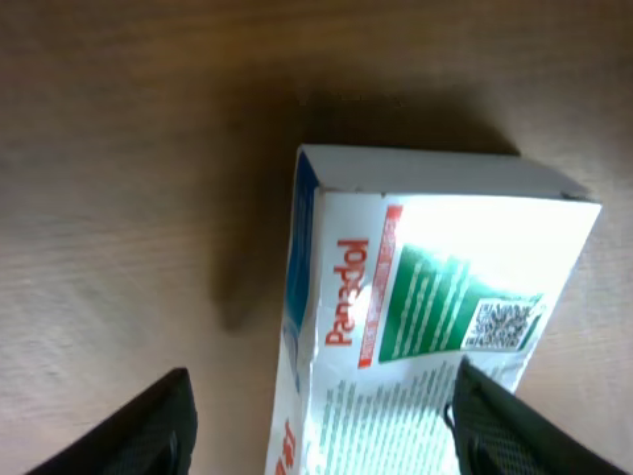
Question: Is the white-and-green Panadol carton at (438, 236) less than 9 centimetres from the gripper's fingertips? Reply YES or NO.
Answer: YES.

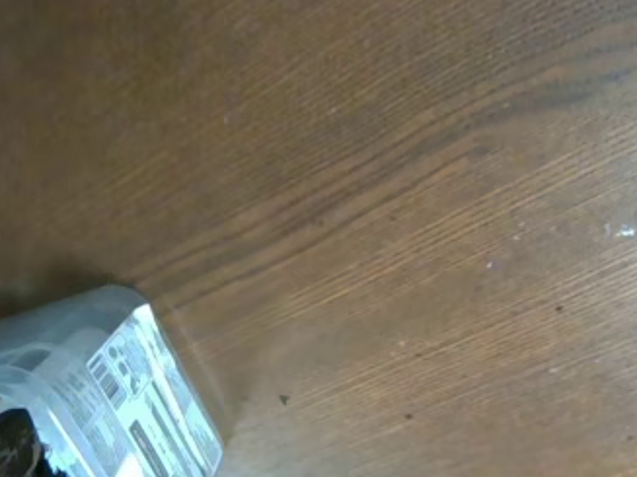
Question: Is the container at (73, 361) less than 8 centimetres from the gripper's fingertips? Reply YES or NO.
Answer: NO.

